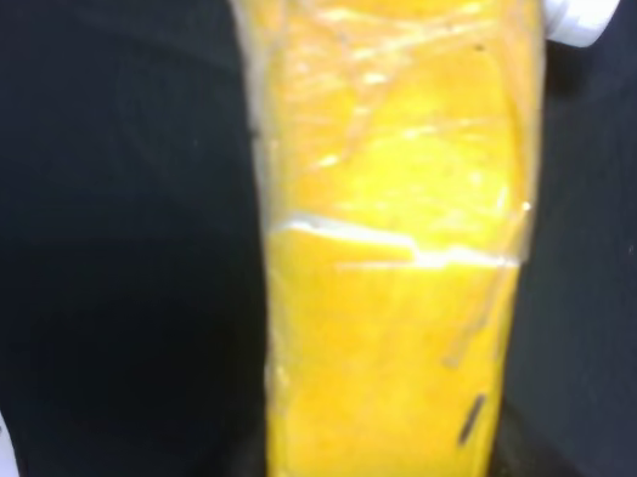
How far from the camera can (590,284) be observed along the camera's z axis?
1.106ft

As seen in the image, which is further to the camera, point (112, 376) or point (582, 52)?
point (112, 376)

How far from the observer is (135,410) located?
35.0 cm

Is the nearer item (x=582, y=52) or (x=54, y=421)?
(x=582, y=52)

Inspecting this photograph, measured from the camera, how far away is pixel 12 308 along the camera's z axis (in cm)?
34.4

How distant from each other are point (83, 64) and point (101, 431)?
16.7cm

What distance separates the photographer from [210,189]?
1.100ft

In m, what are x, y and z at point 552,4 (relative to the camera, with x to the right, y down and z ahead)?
(0.090, -0.090, 0.285)

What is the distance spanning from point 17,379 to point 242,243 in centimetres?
12.2

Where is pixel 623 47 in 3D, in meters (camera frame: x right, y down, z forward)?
(0.133, -0.083, 0.323)

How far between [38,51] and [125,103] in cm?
4.3

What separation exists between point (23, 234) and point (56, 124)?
52mm

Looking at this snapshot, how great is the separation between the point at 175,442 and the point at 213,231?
102 mm

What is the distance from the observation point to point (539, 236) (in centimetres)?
33.5

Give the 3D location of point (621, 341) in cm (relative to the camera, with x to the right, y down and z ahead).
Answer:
(14.0, 4.8, 34.0)

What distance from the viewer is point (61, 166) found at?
0.335 m

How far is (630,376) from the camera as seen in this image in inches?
13.47

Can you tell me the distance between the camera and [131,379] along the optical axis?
0.348m

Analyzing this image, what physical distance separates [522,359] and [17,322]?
0.232 metres

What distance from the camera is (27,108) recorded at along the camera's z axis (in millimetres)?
332
